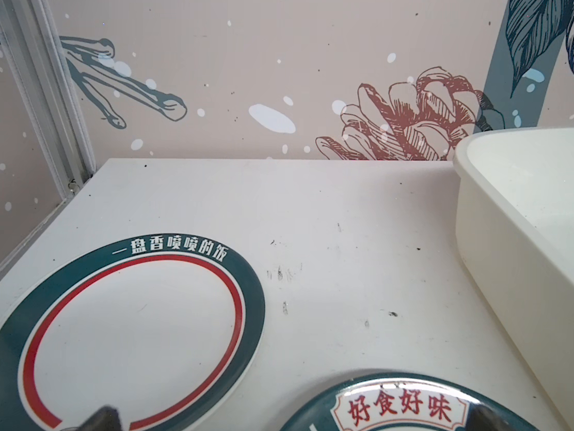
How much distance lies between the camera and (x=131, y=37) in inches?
16.57

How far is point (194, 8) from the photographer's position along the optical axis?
0.41 metres

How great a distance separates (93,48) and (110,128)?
9.1 centimetres

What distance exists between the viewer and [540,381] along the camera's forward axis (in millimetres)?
211

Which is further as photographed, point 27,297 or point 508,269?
point 27,297

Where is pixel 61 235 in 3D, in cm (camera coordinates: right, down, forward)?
(-22.0, 1.8, 34.3)

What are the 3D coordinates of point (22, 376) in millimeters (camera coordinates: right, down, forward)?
(-165, 94, 218)

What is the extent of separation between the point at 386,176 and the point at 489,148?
14.0 cm

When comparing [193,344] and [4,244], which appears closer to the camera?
[193,344]

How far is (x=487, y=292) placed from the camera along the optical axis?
263mm

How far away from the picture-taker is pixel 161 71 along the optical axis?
440 millimetres

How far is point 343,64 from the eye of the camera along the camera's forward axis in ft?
1.45

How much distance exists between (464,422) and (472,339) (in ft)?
0.22

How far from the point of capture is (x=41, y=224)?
0.43 m

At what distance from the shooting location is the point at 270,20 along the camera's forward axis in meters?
0.42

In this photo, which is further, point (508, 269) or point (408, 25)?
point (408, 25)

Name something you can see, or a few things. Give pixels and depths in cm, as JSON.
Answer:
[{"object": "red-ringed plate", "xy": [129, 344], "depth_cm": 24.3}]

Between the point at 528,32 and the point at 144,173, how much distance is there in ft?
1.65
